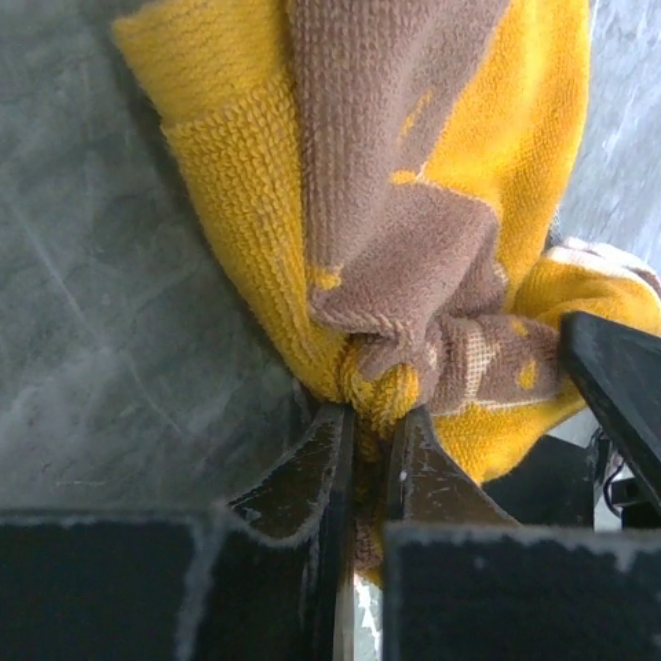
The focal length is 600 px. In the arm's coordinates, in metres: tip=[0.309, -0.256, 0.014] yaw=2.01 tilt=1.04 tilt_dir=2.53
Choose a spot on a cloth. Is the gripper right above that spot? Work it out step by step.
Cloth: pixel (375, 117)
Going straight down, the gripper lands at: (343, 388)
Error right in the picture ≈ -0.020 m, after correcting for the viewing angle (in raw pixels, the point is right of the landing spot)
Error up in the picture ≈ 0.070 m
Picture right, in the arm's axes = (cos(yaw), sin(yaw)) = (cos(2.01), sin(2.01)) = (-0.425, 0.905)
Picture up, in the arm's axes = (-sin(yaw), cos(yaw)) = (-0.905, -0.425)
Move = error right · picture right + error up · picture up = -0.020 · (-0.425, 0.905) + 0.070 · (-0.905, -0.425) = (-0.055, -0.048) m
Target = tip + move = (0.309, -0.256) + (-0.055, -0.048) = (0.254, -0.304) m
Length of the move = √((-0.055)² + (-0.048)²) = 0.073 m
Lined up (within 0.02 m)? 0.073 ≥ 0.02, so no
